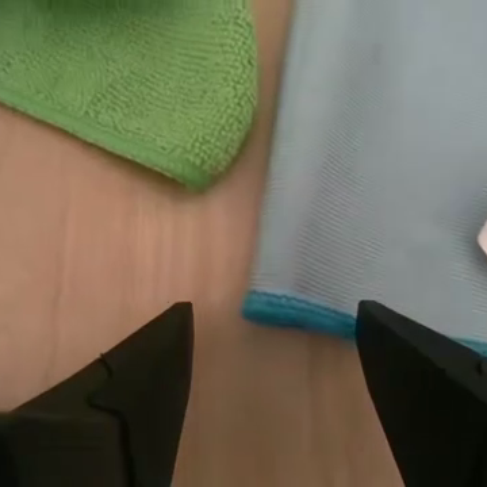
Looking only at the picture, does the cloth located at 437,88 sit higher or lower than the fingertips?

Higher.

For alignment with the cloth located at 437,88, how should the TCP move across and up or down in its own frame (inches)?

2.1 right, 2.2 up

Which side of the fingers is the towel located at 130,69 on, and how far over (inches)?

1.6 left

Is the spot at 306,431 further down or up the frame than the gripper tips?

Down.

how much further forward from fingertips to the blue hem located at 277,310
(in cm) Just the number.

0.6

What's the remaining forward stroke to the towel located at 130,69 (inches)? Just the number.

1.3

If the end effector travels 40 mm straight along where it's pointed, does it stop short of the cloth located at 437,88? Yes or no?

Yes.

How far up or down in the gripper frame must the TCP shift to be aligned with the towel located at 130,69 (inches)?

2.4 up

